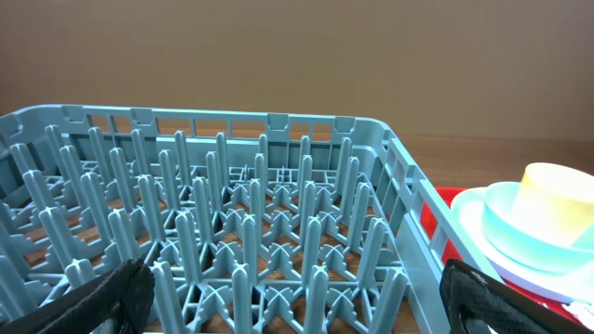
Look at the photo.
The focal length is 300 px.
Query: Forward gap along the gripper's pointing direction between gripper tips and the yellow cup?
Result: approx. 181 mm
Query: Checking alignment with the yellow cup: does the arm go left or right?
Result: right
